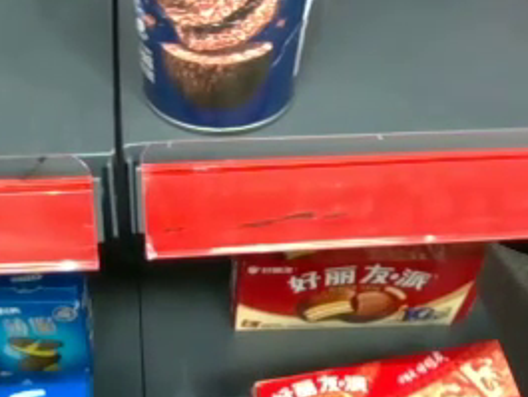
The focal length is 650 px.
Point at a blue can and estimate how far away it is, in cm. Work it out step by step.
Location: (220, 24)
Opposite edges: (138, 27), (303, 27)
Size in pixels = 303 − 138 = 165 px
Physical size ≈ 6.2 cm
Depth = focal length × physical size ÷ size in pixels = 650 × 6.2 ÷ 165 = 24.4 cm
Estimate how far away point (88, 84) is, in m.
0.288
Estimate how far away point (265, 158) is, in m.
0.262
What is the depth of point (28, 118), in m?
0.274
